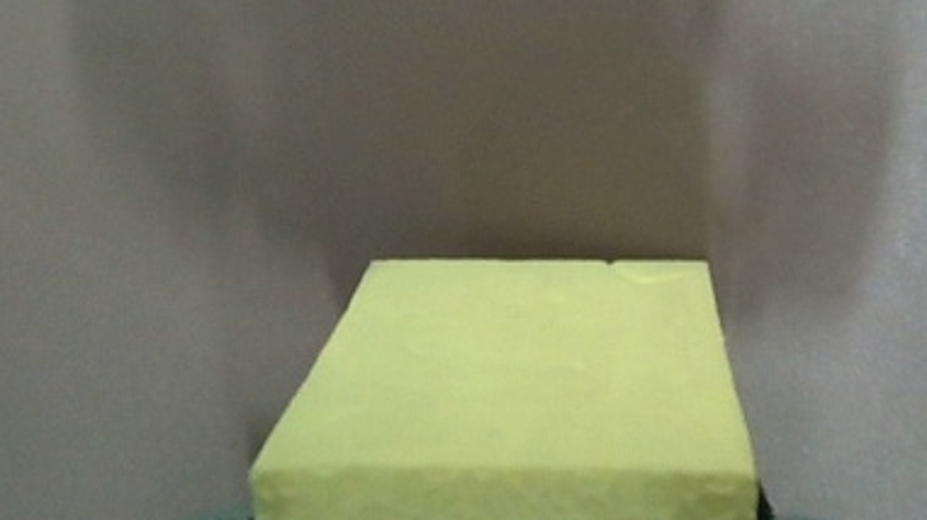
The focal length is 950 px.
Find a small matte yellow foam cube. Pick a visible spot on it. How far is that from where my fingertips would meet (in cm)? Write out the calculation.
Where the fingertips would meet: pixel (532, 495), depth ≈ 16.4 cm
Small matte yellow foam cube: pixel (504, 479), depth ≈ 10.5 cm
Forward = object depth − fingertip depth = 10.5 − 16.4 = -5.9 cm
Right of the fingertips ≈ 0.1 cm
Down from the fingertips ≈ -2.4 cm
Distance = √(forward² + right² + down²) = √((-5.9)² + 0.1² + (-2.4)²) = 6.4 cm
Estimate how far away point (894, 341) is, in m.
0.163
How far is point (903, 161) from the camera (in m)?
0.155
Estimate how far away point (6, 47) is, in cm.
17.9
